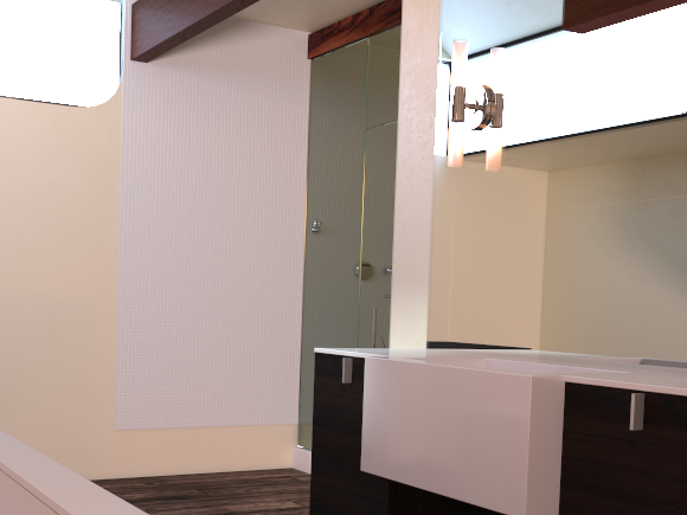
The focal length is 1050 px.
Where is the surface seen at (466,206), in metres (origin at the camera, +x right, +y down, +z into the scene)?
(0.33, -0.14, 2.87)

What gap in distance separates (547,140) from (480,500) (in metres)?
0.99

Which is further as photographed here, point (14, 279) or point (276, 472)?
point (276, 472)

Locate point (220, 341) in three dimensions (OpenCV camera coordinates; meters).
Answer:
(-0.68, 0.47, 5.90)

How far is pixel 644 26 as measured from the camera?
7.63ft

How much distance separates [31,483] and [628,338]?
127 cm

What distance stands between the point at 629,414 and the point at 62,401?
423 cm

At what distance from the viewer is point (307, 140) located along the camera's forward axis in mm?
6199

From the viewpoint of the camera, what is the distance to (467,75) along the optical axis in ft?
9.58

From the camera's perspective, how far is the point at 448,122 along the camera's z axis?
2.98 metres

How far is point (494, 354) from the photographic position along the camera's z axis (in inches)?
107

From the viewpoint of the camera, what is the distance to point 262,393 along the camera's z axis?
601 centimetres

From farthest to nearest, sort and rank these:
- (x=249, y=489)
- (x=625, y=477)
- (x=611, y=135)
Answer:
(x=249, y=489) > (x=611, y=135) > (x=625, y=477)

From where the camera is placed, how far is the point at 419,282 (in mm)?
3079

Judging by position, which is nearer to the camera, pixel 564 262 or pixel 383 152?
pixel 564 262

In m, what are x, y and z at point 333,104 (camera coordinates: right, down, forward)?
(-0.05, -0.84, 5.95)

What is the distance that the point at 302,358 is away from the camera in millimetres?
6101

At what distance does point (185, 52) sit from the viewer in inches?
232

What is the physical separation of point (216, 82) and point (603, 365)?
402cm

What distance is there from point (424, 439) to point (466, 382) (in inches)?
7.7

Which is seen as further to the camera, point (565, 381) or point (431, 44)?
point (431, 44)

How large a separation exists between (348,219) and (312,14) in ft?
3.73

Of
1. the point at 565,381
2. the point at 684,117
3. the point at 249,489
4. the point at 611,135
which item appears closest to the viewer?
the point at 565,381
